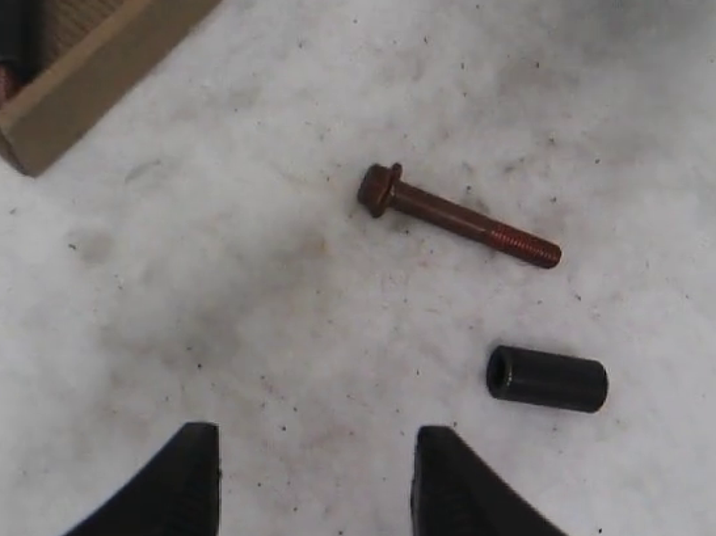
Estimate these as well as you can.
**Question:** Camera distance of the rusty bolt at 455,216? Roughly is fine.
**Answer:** 22 centimetres

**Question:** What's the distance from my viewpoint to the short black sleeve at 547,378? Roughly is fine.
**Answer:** 21 centimetres

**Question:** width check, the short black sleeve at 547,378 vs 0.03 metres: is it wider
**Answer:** no

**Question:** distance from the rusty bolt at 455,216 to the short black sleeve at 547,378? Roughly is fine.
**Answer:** 6 centimetres

